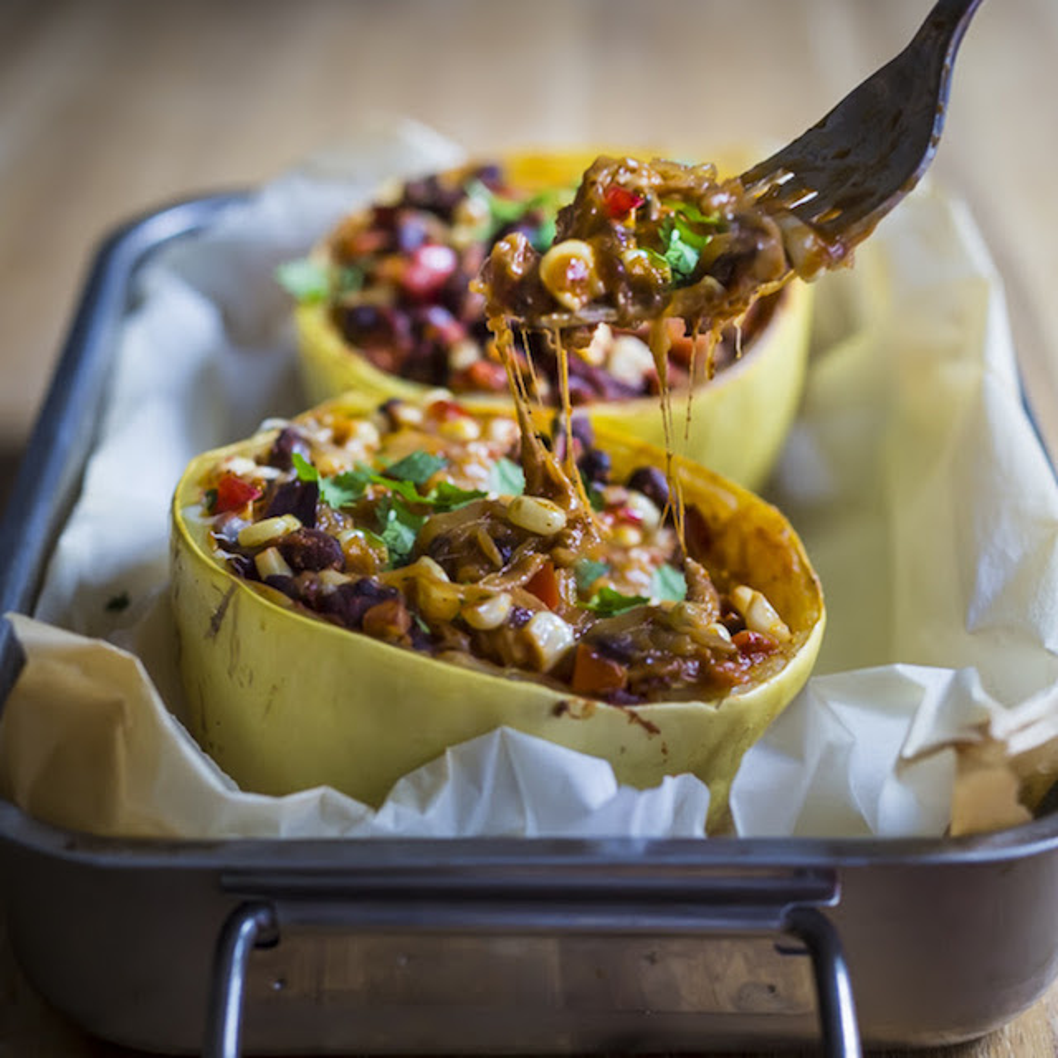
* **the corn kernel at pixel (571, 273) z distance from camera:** 44.8 cm
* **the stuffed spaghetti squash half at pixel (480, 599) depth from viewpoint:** 45.0 cm
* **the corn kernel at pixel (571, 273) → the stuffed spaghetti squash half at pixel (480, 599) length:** 6.3 cm
